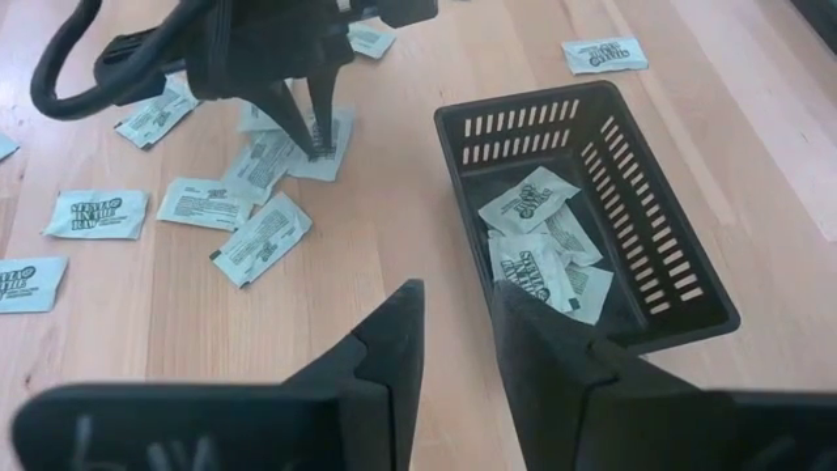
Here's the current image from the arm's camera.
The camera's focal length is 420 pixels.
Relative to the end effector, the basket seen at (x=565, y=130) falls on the right.
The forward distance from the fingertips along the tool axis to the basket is 19.2 cm.
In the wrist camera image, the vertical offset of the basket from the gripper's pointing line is 2.5 cm up.
